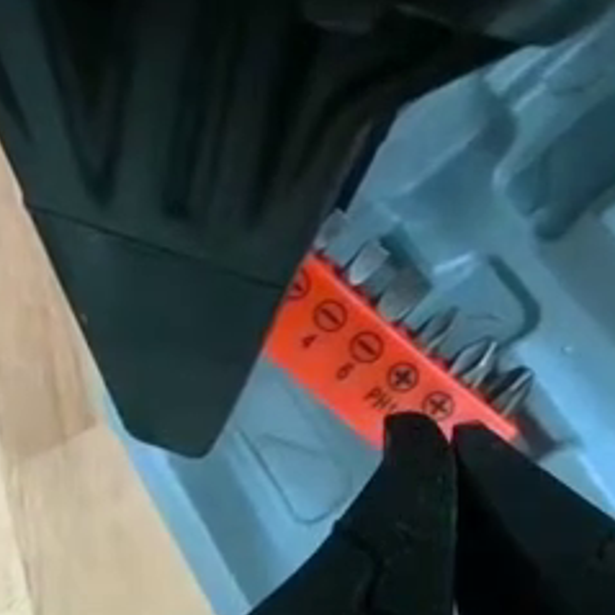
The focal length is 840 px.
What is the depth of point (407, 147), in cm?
15.3
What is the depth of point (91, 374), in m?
0.179
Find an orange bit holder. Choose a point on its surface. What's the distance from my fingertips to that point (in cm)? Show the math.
Where the fingertips would meet: pixel (458, 462), depth ~ 10.9 cm
Orange bit holder: pixel (351, 356), depth ~ 12.8 cm
Forward = object depth - fingertip depth = 12.8 - 10.9 = 1.9 cm
Right of the fingertips ~ -1.4 cm
Down from the fingertips ~ -1.3 cm
Distance = sqrt(forward**2 + right**2 + down**2) = sqrt(1.9**2 + (-1.4)**2 + (-1.3)**2) = 2.7 cm
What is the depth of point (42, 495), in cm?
17.7
